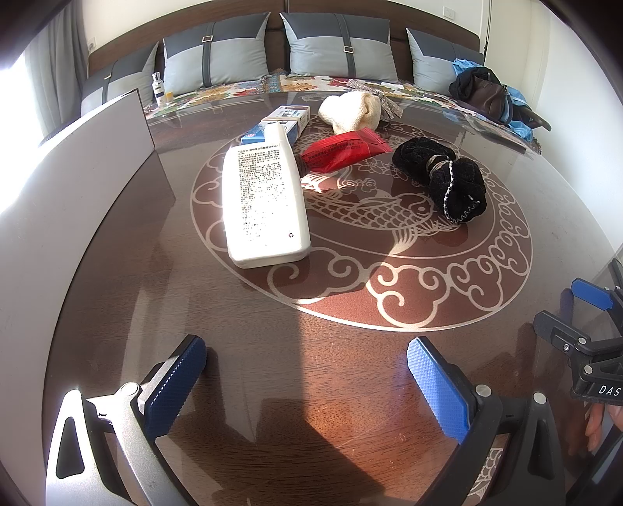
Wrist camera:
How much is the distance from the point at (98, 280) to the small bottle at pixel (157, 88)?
About 1033 millimeters

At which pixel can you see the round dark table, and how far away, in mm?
(311, 369), 110 millimeters

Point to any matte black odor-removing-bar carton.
Can't see any matte black odor-removing-bar carton

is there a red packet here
Yes

